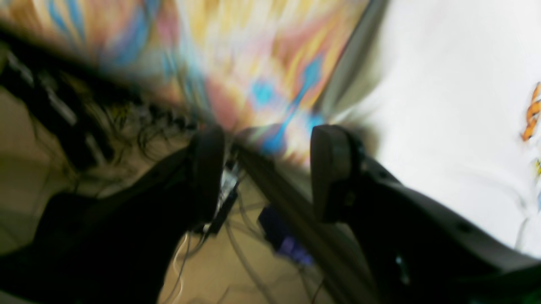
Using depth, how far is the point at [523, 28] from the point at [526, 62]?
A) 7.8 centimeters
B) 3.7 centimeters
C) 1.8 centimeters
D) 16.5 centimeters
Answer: B) 3.7 centimeters
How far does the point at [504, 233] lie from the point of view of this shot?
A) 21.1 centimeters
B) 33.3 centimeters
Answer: B) 33.3 centimeters
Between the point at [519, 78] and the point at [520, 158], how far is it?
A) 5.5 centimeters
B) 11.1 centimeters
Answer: B) 11.1 centimeters
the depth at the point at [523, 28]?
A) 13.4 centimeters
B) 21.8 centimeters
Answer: B) 21.8 centimeters
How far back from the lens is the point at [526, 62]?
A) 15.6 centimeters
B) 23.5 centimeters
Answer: B) 23.5 centimeters
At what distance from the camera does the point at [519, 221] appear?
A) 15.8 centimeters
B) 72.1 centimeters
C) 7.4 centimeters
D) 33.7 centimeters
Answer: D) 33.7 centimeters
